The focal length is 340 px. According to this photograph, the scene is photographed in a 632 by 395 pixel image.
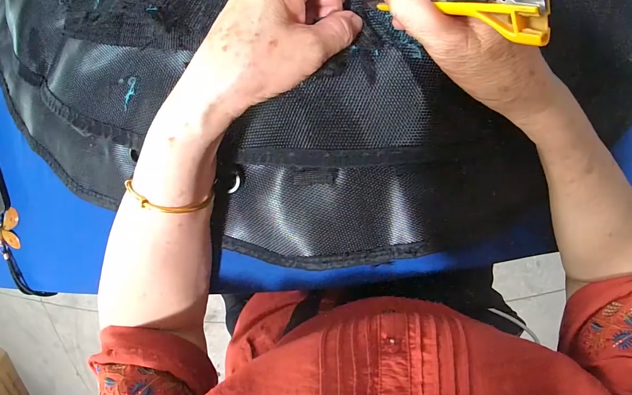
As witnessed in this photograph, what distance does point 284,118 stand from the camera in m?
0.249

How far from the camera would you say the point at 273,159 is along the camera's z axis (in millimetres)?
260

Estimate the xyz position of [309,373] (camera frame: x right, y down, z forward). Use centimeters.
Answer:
(-0.5, 11.4, 19.6)

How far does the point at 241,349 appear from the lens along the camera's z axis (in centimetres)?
36.0

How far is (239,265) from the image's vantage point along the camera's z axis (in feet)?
0.959

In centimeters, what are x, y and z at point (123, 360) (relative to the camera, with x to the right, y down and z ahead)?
(-15.0, 12.4, 20.4)

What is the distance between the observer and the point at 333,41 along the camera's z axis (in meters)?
0.188

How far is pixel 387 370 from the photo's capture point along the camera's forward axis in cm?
20.1

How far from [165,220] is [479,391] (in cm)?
23.7

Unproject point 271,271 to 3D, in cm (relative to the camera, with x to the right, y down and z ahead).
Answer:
(-4.0, 6.6, 28.9)

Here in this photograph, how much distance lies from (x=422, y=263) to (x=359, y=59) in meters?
0.175

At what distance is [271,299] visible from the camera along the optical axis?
1.284 feet

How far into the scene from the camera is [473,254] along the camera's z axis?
271mm

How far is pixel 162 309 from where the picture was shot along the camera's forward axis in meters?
0.235
